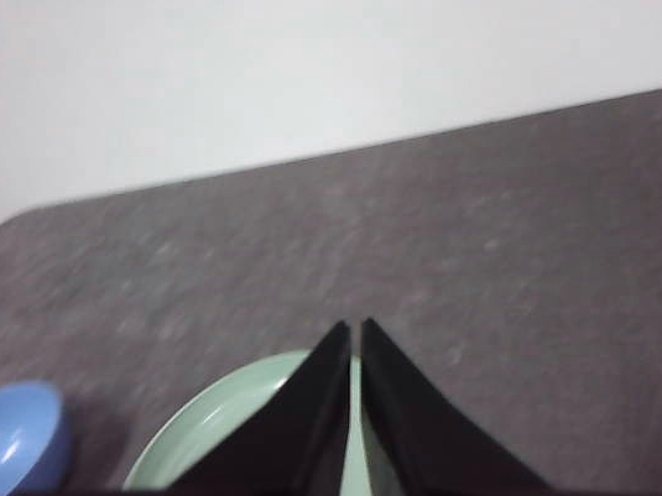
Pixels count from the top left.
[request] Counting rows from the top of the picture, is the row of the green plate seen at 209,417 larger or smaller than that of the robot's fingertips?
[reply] larger
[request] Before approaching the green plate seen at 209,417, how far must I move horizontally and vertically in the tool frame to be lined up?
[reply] left 4.3 in, down 9.1 in
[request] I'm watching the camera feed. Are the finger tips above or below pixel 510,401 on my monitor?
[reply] above
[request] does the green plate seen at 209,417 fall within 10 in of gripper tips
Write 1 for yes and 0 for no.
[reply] 0
